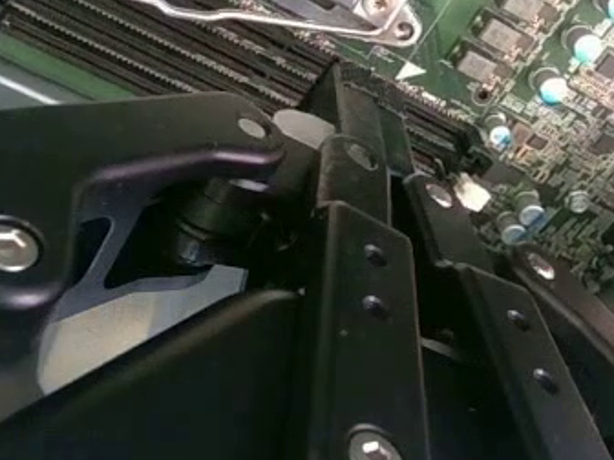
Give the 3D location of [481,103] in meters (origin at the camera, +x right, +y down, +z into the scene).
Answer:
(0.053, -0.038, 0.216)

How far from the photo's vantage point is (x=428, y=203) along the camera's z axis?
0.126 metres

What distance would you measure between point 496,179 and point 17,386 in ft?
0.544

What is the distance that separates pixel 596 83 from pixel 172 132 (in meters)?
0.155

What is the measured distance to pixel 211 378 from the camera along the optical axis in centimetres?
7.6

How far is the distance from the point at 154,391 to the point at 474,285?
5.0cm

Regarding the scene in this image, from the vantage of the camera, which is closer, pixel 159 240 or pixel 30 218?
pixel 30 218

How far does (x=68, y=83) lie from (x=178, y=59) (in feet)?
0.112

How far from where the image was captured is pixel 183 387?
7.3cm

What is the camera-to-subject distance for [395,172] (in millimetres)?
134

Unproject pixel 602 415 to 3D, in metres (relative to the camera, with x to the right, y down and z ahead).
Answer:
(0.042, 0.026, 0.105)

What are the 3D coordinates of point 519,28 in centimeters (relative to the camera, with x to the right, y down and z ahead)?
(6.0, -5.7, 20.0)

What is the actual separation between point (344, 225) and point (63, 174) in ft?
0.122

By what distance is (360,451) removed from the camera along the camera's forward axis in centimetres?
6.8

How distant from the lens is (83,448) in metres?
0.063

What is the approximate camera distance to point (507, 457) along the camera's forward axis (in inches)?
3.18

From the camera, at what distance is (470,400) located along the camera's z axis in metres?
0.091

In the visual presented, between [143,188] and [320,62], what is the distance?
11.7 cm

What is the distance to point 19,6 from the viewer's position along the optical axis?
0.625 ft

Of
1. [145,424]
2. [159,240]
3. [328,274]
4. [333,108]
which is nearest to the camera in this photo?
[145,424]

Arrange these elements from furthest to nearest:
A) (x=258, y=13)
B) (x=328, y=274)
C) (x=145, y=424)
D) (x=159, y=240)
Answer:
(x=258, y=13), (x=159, y=240), (x=328, y=274), (x=145, y=424)

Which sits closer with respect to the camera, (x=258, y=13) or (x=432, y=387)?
(x=432, y=387)
